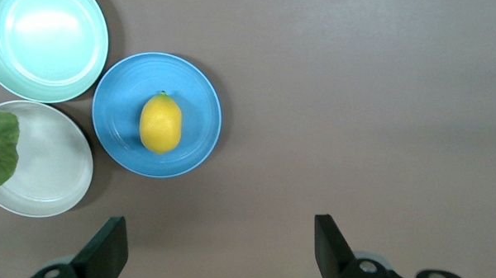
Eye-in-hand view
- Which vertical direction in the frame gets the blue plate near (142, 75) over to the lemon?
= down
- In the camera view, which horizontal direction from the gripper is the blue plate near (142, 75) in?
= left
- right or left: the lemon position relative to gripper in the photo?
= left
